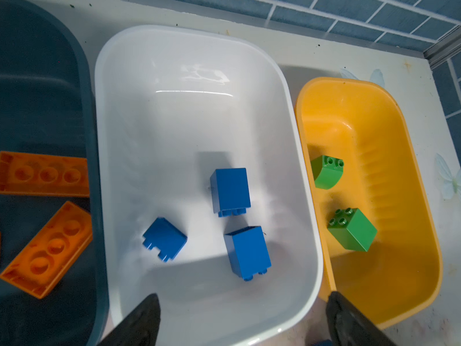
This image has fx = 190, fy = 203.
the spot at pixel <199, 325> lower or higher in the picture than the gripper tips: lower
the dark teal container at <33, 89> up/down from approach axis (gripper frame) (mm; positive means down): -83
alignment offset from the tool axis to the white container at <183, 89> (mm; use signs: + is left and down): (62, -81)
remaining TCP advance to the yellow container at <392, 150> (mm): 184
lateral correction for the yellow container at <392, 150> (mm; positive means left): -201
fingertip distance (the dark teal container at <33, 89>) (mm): 244
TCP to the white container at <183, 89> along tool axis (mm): 170
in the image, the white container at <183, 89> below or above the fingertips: above
